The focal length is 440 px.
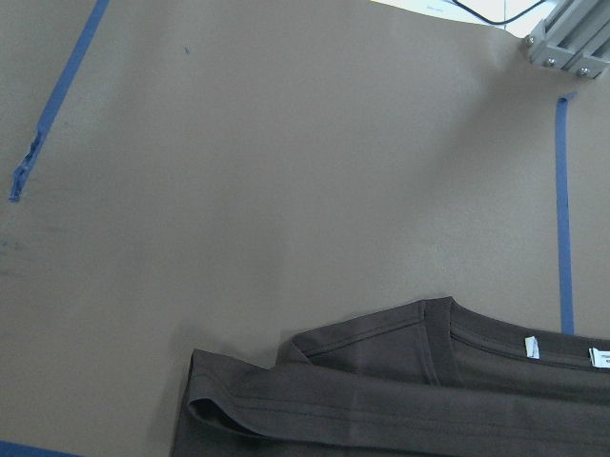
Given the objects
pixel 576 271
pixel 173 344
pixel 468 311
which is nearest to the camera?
pixel 173 344

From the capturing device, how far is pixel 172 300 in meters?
0.289

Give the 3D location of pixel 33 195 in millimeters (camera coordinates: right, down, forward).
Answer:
(-184, -24, 300)

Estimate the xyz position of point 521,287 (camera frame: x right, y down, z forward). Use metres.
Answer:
(0.159, 0.041, 0.326)

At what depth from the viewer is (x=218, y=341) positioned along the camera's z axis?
0.932ft

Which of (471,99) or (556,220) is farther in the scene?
(471,99)

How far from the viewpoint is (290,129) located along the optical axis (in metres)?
0.345

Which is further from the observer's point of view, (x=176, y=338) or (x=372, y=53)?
(x=372, y=53)

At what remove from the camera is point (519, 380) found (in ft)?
0.984

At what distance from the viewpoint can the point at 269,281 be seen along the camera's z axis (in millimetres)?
302

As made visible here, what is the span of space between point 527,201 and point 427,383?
16.9 cm

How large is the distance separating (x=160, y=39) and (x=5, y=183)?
0.161 meters

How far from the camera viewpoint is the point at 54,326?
0.273 m

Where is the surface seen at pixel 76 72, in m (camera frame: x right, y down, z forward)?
(-0.174, -0.121, 0.337)

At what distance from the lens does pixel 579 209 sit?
1.173 feet

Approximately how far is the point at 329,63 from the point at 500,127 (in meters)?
0.154

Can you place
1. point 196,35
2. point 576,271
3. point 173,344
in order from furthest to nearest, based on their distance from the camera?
1. point 196,35
2. point 576,271
3. point 173,344

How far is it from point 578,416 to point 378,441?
140 mm

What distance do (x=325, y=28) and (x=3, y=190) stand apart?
281 millimetres

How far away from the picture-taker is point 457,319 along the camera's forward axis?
0.308 meters

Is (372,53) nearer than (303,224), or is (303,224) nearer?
(303,224)

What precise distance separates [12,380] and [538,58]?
469mm

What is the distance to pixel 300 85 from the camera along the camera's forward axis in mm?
361
